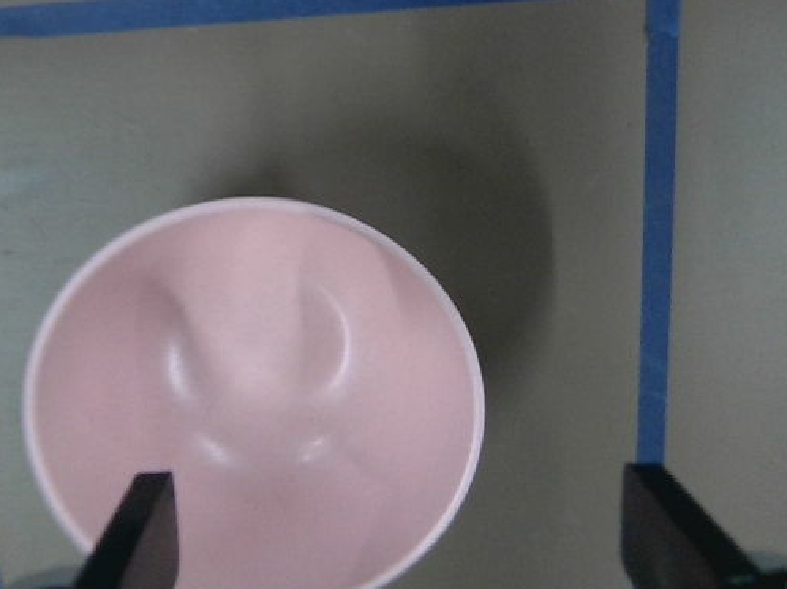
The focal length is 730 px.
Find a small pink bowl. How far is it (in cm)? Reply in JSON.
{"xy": [253, 346], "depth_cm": 23.4}
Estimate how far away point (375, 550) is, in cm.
21.8
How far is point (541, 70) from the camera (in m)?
0.220
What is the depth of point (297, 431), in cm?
24.0
